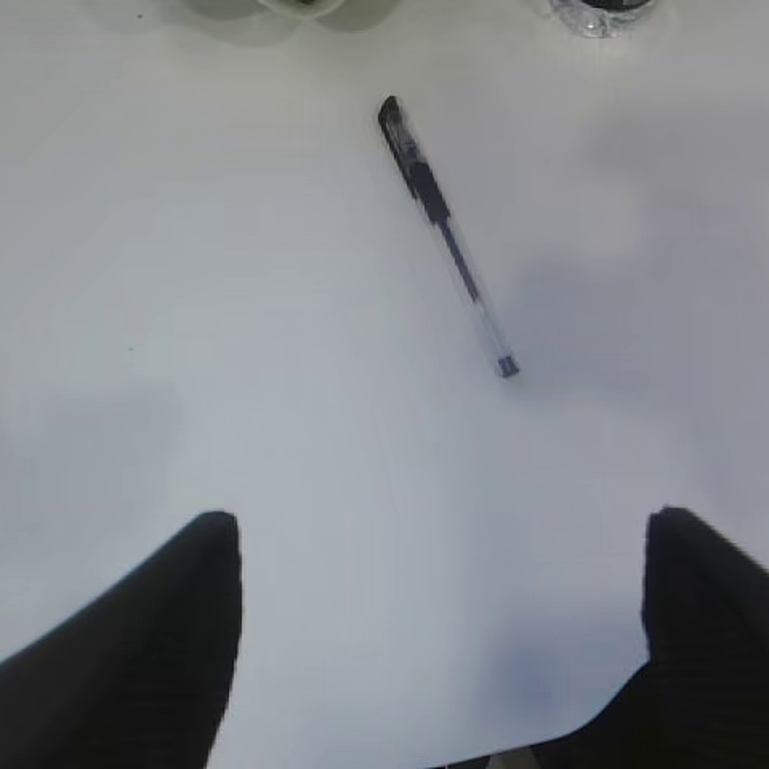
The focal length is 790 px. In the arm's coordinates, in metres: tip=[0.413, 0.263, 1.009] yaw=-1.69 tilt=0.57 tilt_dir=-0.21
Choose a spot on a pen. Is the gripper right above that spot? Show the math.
Pen: at (414, 167)
Going straight down, the gripper lands at: (403, 535)
Offset right in the picture ≈ 0.001 m
Offset up in the picture ≈ 0.175 m
Picture right, in the arm's axes = (cos(yaw), sin(yaw)) = (cos(-1.69), sin(-1.69)) = (-0.119, -0.993)
Picture up, in the arm's axes = (-sin(yaw), cos(yaw)) = (0.993, -0.119)
Move = offset right × picture right + offset up × picture up = 0.001 × (-0.119, -0.993) + 0.175 × (0.993, -0.119) = (0.174, -0.022) m
New position = tip + move = (0.413, 0.263) + (0.174, -0.022) = (0.587, 0.241) m
Distance to move = √(0.174² + (-0.022)²) = 0.175 m
Lined up (within 0.02 m)? 0.175 ≥ 0.02, so no
